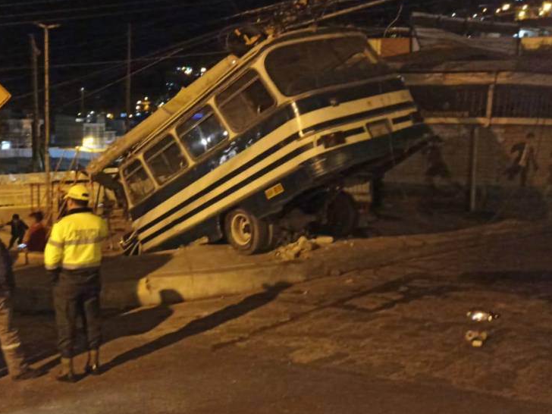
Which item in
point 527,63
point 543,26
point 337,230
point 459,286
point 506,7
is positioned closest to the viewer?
point 459,286

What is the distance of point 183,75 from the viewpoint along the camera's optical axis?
188ft

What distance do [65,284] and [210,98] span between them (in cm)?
598

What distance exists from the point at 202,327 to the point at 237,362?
5.14 ft

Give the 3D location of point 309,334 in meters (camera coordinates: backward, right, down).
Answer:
(-8.54, 0.36, 1.39)

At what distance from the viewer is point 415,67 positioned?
59.8 ft

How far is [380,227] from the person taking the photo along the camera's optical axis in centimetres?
1535

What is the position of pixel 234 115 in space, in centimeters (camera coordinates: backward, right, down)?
(-1213, -65, -143)

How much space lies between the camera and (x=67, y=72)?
5188 cm

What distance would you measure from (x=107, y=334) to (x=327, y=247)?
15.2ft

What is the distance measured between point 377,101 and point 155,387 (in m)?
6.60

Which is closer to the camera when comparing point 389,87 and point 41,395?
point 41,395

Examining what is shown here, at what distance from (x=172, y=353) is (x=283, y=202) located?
4.28m

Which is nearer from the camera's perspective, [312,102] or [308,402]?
[308,402]

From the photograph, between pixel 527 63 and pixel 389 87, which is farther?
pixel 527 63

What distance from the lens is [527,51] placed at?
25.0m

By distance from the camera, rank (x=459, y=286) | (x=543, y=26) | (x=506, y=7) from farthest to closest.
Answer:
1. (x=506, y=7)
2. (x=543, y=26)
3. (x=459, y=286)

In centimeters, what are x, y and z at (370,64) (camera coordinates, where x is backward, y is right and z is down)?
(-1220, 145, -222)

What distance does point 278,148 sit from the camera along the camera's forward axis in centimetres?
1156

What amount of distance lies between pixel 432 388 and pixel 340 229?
7853mm

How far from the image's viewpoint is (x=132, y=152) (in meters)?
13.9

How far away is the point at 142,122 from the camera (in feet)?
46.2

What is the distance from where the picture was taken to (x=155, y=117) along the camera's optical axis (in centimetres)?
1370
